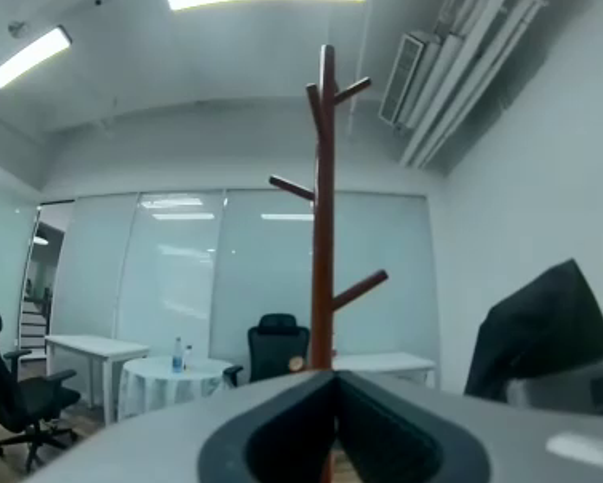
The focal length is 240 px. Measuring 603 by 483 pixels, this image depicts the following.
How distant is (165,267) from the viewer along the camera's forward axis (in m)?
2.339

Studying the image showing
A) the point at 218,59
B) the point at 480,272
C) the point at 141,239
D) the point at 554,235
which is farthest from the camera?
the point at 141,239

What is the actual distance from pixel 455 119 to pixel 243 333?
9.088ft

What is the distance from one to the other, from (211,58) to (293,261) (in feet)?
7.274

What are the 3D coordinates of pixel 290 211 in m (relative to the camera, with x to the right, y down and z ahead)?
(-0.116, -0.304, 2.479)

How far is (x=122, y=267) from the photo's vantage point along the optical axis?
92.91 inches

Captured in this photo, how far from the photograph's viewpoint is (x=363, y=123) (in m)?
2.822

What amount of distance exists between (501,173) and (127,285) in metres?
3.732

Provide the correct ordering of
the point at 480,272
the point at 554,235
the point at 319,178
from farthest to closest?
the point at 480,272
the point at 554,235
the point at 319,178

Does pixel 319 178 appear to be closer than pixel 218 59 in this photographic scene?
Yes

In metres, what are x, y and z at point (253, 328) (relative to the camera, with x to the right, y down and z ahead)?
(-0.412, 0.726, 1.957)

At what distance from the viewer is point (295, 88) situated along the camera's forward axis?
2472 mm

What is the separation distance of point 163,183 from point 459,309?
354.6 centimetres

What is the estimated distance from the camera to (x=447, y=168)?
2.528 m

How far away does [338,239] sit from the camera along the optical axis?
2.370m

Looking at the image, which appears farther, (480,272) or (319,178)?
(480,272)

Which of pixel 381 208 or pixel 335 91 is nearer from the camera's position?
pixel 335 91

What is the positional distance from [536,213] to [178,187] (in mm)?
3347

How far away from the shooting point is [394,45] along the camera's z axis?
1819 millimetres

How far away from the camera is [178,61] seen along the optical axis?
6.916 feet

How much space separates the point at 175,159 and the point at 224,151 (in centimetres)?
63.4

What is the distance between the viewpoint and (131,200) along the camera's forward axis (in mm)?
2627

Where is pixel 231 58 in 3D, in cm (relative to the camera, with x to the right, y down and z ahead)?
(-74.1, -183.2, 211.8)
